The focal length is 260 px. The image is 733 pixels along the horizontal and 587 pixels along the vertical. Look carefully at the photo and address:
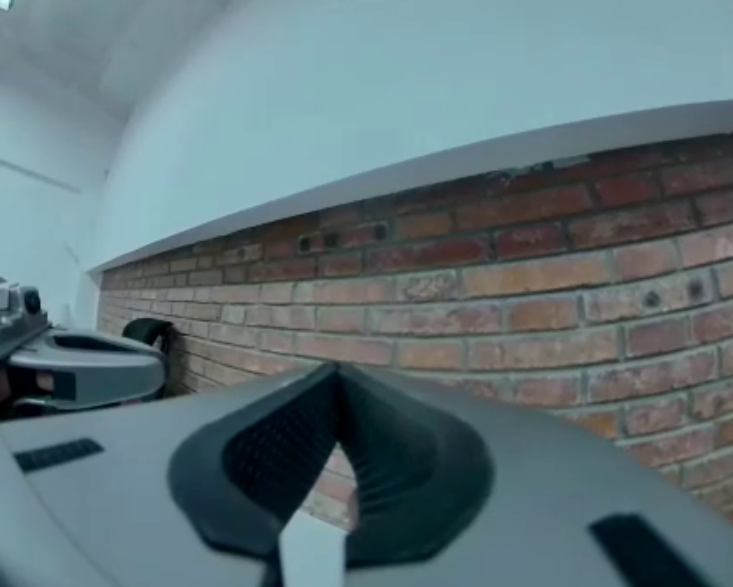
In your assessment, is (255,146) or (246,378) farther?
(246,378)

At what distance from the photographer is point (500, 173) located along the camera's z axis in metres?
0.415

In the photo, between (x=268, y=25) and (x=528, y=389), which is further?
(x=268, y=25)

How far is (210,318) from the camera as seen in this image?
0.768 meters

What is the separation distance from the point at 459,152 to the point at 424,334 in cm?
30.2

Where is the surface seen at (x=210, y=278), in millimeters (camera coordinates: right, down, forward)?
(-510, -35, 789)

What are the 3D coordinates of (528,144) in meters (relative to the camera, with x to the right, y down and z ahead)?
(0.231, -0.196, 0.304)

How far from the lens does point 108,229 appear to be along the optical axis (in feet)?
4.037

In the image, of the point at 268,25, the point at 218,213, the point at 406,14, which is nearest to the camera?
the point at 406,14

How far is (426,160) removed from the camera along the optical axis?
1.151 feet

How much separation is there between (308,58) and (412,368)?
729 millimetres

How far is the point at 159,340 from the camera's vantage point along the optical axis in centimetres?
88.3

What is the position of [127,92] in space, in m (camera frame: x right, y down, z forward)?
(-2.171, -1.722, 1.404)

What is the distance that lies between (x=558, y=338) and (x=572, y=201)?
219 millimetres

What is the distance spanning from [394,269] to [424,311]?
97 mm

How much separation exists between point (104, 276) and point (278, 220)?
7.007 feet

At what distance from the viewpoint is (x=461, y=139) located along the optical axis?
0.314 meters

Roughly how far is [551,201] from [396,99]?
0.310 metres

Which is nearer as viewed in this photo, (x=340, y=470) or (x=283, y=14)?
(x=340, y=470)

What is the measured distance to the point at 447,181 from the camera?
45.9 centimetres

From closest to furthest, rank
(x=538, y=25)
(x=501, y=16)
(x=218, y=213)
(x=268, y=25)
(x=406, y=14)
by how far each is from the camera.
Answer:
(x=538, y=25) < (x=501, y=16) < (x=406, y=14) < (x=218, y=213) < (x=268, y=25)

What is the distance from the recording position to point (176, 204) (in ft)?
2.273

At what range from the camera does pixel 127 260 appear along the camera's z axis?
1.110m
